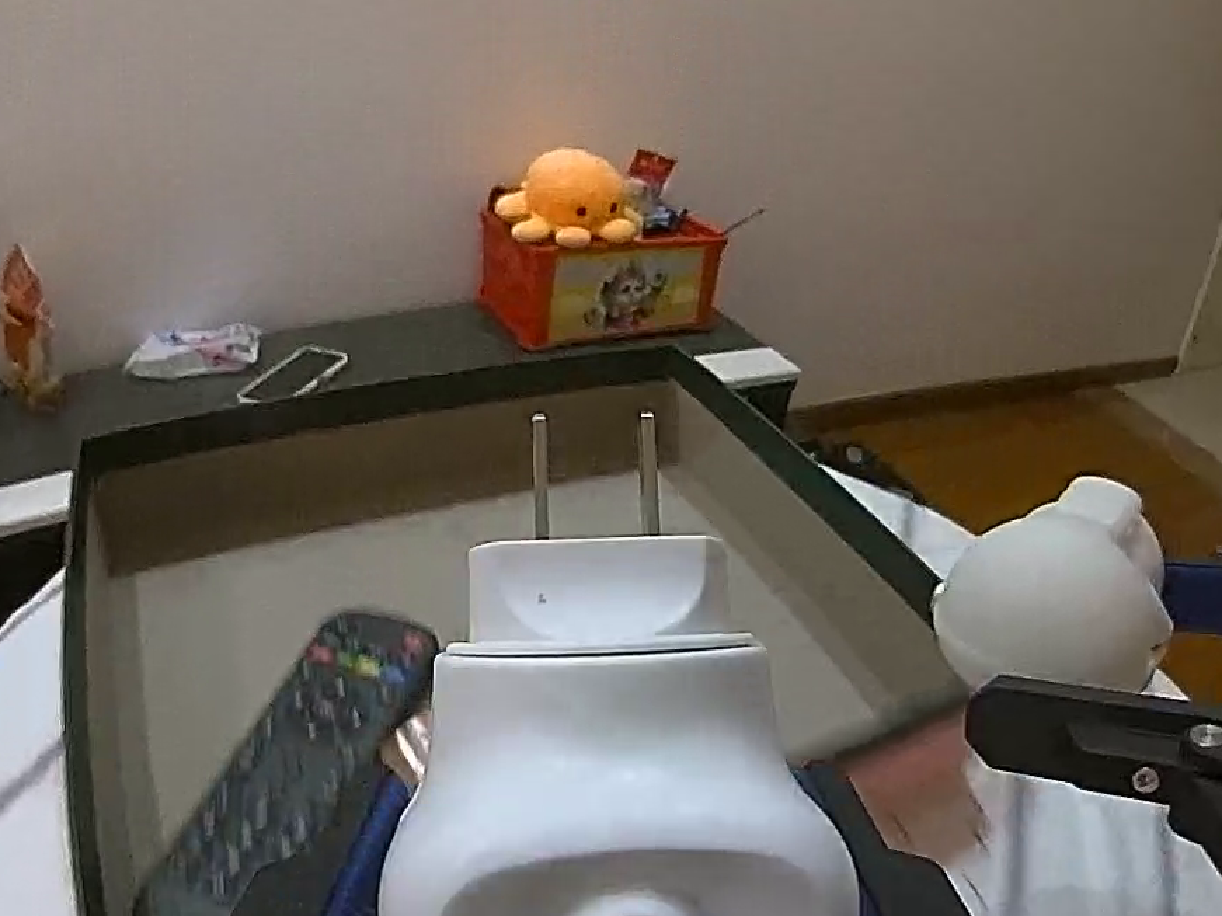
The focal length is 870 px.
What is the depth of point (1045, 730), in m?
0.141
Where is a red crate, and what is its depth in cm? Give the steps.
Pixel: (646, 285)
Edges: (481, 263), (713, 298)
Size in the image = sqrt((713 - 481)^2 + (298 - 263)^2) = 235 px
Actual size: about 36.4 cm
Depth = focal length * actual size / size in the image = 870 * 36.4 / 235 = 134.8 cm
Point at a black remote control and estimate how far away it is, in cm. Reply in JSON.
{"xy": [348, 690], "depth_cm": 27.6}
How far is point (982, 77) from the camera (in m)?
1.527
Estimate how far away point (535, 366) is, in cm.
38.6
